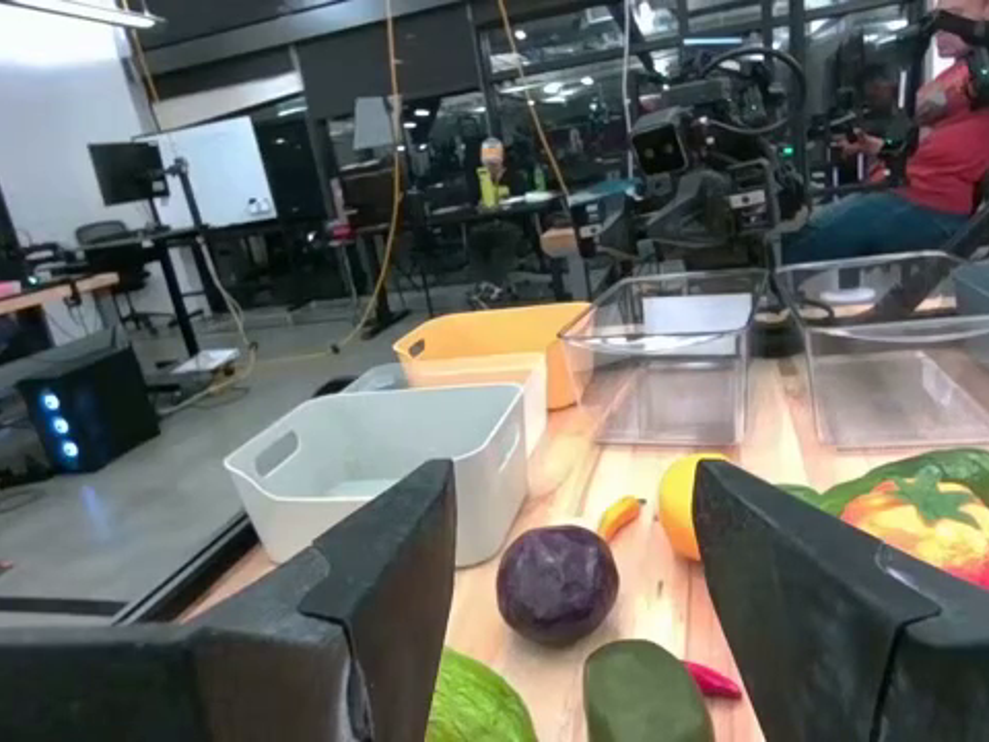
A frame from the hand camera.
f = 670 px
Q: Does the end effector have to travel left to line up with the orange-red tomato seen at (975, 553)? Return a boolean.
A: false
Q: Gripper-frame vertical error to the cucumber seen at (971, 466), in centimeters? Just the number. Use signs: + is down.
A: 12.9
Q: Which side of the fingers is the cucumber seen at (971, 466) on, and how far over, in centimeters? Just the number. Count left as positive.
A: -26.3
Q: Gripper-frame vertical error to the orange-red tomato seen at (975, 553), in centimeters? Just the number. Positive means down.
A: 11.8
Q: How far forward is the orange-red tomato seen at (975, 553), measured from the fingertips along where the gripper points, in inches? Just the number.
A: 6.1
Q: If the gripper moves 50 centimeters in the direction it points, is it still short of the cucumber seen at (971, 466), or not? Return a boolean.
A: false
